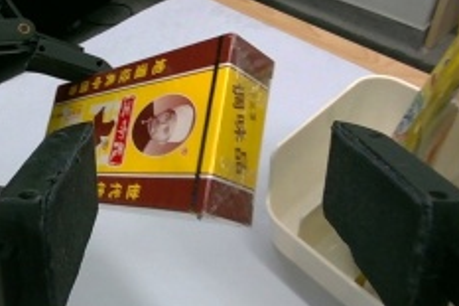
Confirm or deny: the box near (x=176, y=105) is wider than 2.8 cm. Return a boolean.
true
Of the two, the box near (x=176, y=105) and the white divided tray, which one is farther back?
the white divided tray
